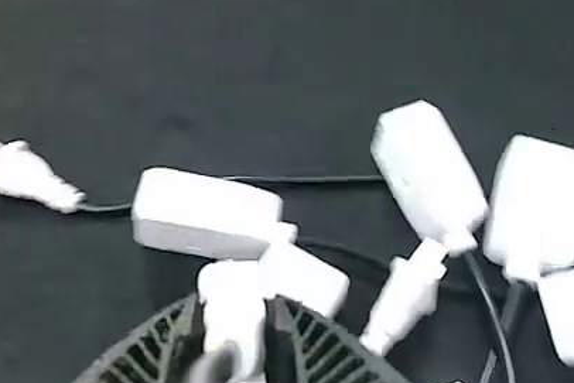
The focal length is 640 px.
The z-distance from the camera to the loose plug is 25.1 centimetres.
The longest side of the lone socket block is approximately 5.9 centimetres.
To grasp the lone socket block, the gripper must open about 2.9 centimetres.
